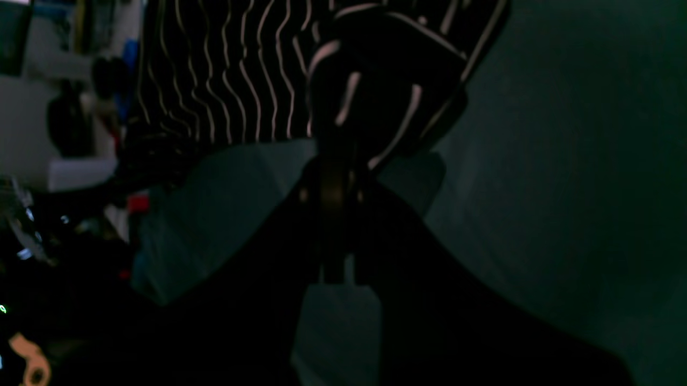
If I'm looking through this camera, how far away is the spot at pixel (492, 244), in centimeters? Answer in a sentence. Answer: The z-distance from the camera to the spot at pixel (492, 244) is 15.2 centimeters.
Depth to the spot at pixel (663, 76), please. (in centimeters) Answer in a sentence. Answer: The range from the camera to the spot at pixel (663, 76) is 11.2 centimeters.
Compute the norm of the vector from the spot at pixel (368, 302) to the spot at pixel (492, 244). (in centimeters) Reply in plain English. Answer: Straight-line distance, the spot at pixel (368, 302) to the spot at pixel (492, 244): 9.3 centimeters.
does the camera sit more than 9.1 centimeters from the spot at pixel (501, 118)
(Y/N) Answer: Y
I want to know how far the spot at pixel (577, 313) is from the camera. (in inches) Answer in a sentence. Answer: In this image, the depth of the spot at pixel (577, 313) is roughly 5.1 inches.
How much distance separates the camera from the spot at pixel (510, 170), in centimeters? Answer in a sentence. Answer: From the viewpoint of this photo, the spot at pixel (510, 170) is 14.6 centimeters away.
